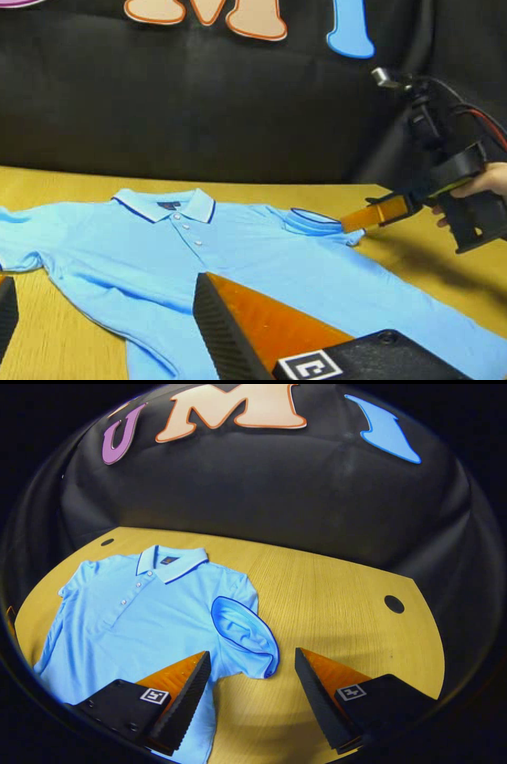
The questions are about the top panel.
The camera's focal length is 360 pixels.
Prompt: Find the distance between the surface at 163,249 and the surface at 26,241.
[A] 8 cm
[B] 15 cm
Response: B

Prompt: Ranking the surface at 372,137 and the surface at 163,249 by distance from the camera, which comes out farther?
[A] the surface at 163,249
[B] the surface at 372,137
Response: B

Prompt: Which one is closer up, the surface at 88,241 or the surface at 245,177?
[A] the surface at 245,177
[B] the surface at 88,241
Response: B

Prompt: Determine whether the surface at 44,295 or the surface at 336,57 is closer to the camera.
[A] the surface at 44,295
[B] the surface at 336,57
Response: A

